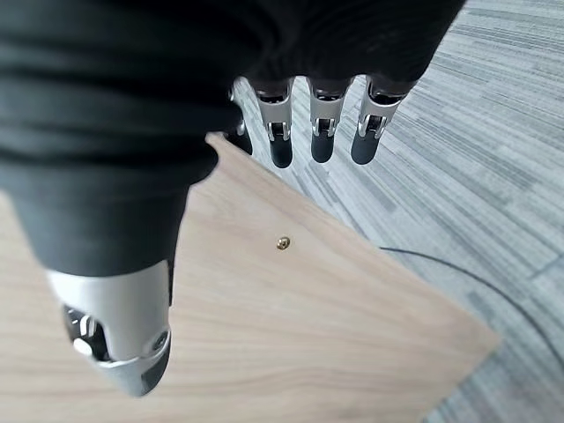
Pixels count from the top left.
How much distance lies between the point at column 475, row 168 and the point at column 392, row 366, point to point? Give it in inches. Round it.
26
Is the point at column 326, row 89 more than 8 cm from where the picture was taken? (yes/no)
Yes.
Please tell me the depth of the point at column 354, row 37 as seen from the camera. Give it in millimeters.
64
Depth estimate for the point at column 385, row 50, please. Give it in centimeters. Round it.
7
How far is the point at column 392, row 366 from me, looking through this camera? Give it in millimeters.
319
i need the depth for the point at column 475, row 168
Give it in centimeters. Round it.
74
